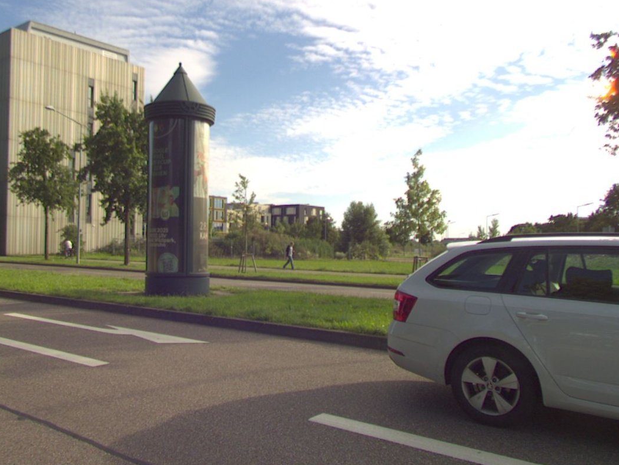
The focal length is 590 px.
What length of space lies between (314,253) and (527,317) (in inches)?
2491

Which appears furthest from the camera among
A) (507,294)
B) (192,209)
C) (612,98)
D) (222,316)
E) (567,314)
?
(612,98)

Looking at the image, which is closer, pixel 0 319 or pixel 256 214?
pixel 0 319

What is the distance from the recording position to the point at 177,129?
514 inches

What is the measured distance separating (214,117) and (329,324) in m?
6.89

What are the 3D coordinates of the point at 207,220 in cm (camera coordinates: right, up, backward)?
(-244, 28, -1366)

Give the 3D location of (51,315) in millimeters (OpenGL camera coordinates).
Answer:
(-4968, -1559, -10793)

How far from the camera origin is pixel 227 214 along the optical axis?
2993 centimetres

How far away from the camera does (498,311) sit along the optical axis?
15.5 ft

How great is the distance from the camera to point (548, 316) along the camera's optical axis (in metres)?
4.50

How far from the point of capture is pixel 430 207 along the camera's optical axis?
80.2 ft

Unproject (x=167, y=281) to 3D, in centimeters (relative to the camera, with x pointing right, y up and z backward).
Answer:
(-319, -105, -1288)

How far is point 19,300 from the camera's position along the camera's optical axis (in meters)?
13.3

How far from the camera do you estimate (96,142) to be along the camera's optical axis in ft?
112

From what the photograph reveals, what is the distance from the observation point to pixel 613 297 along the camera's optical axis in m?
4.51

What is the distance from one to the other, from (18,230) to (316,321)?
5885cm

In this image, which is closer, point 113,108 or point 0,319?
point 0,319

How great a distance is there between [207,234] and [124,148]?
73.1ft

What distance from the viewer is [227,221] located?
29191mm

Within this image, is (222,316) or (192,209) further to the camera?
(192,209)

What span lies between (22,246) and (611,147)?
55552 mm

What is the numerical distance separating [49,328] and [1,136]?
192 feet

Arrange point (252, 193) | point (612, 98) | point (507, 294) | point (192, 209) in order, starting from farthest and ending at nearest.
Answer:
1. point (252, 193)
2. point (612, 98)
3. point (192, 209)
4. point (507, 294)
